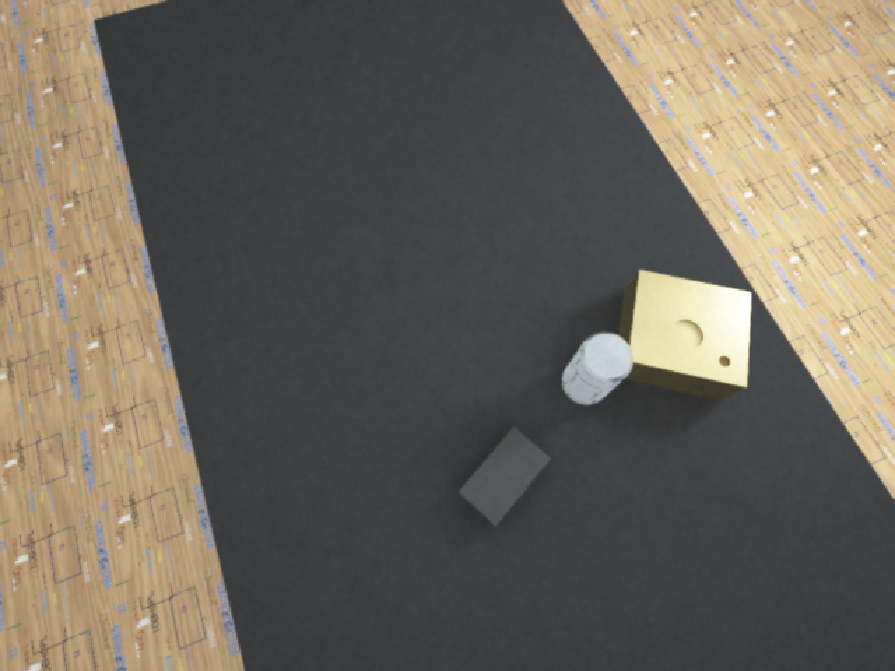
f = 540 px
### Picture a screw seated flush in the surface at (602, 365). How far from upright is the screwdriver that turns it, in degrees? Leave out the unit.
0

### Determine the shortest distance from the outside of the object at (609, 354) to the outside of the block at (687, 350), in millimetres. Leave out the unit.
11

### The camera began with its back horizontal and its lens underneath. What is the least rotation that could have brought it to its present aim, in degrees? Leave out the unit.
21

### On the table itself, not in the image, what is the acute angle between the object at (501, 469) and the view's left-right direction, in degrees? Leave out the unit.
48

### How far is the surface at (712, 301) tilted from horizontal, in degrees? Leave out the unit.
0

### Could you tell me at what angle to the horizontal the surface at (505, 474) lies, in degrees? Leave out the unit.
0

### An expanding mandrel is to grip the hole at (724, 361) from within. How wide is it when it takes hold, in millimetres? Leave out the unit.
16

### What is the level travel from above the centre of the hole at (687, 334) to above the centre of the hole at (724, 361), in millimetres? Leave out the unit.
59

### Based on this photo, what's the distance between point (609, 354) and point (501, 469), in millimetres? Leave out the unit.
204

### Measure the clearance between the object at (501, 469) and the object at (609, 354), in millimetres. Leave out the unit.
90

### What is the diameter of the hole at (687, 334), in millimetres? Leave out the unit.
43

